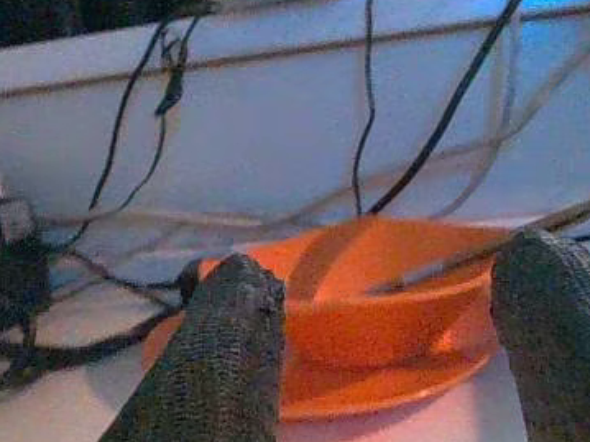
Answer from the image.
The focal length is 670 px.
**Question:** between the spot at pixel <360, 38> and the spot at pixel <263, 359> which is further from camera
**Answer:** The spot at pixel <360, 38>

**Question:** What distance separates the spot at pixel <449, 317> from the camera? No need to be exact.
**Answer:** 353 millimeters

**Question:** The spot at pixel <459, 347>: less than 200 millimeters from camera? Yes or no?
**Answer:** No

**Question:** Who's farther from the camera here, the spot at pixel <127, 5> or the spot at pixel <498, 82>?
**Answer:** The spot at pixel <127, 5>

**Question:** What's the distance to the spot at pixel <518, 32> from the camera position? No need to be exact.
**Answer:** 501 millimeters

